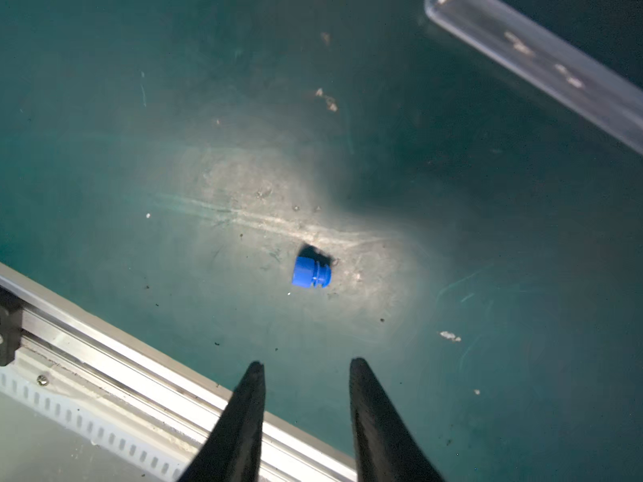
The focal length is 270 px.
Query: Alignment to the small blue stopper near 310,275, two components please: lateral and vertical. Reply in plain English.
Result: 0.004 metres right and 0.000 metres up should do it.
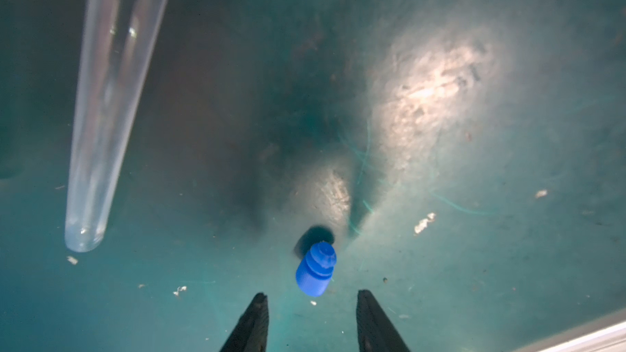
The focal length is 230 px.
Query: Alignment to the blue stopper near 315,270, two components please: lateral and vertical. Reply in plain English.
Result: 0.003 metres right and 0.010 metres up should do it.
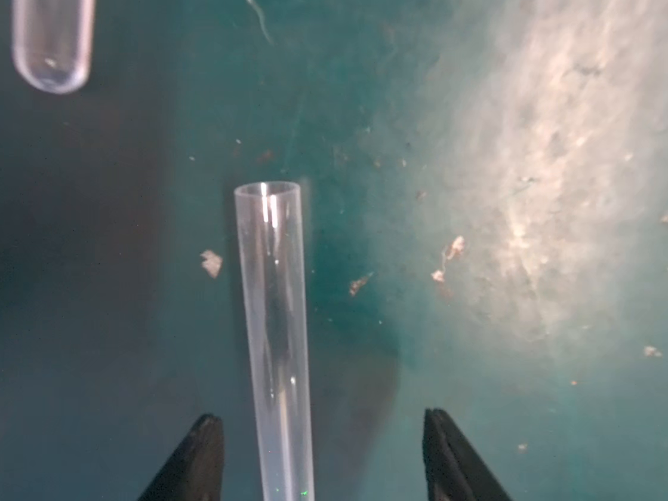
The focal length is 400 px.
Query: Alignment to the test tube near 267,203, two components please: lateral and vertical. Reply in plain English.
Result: 0.014 metres left and 0.041 metres up should do it.
